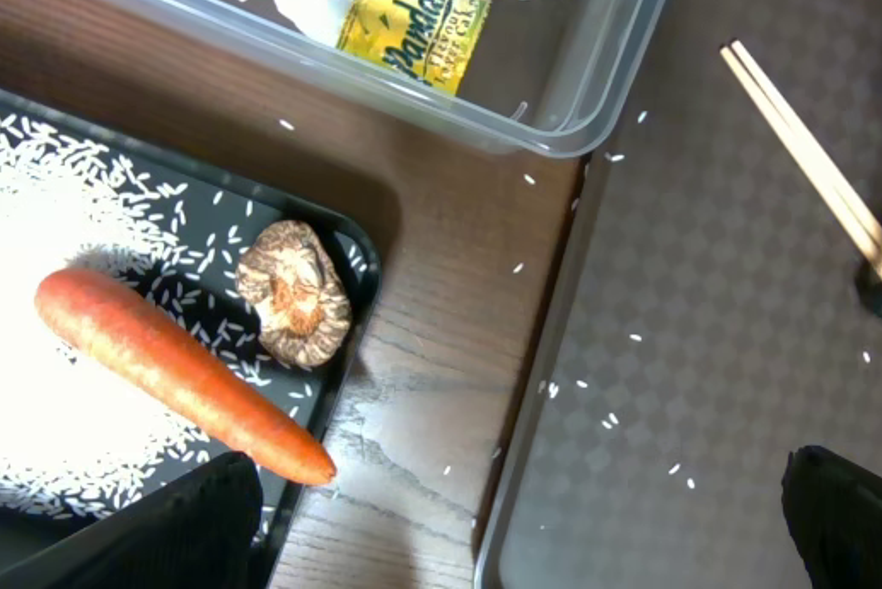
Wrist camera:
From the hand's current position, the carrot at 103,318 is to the left.
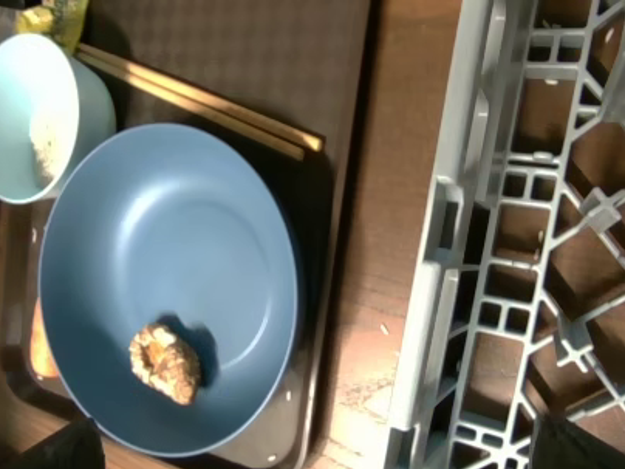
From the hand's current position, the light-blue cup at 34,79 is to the left.
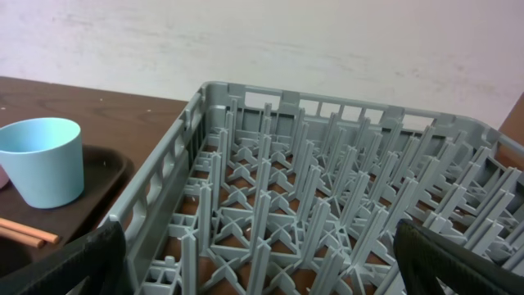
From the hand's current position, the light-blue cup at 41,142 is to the left.
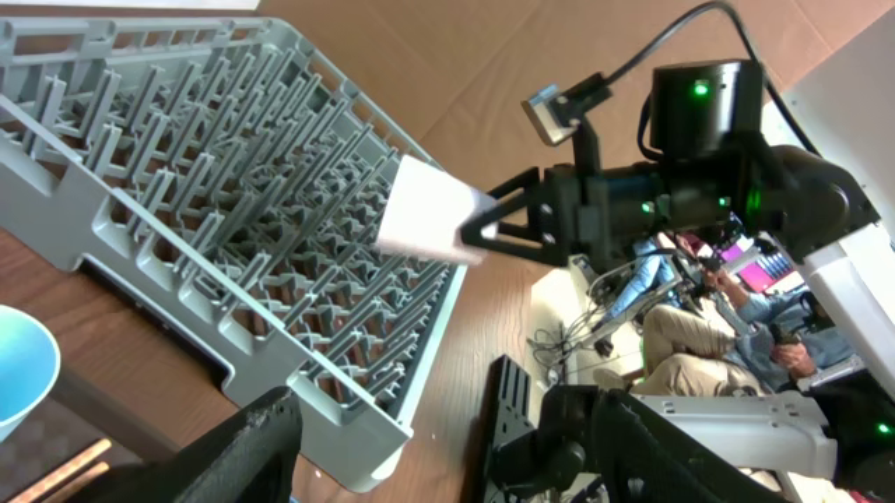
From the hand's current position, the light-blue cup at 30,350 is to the left.
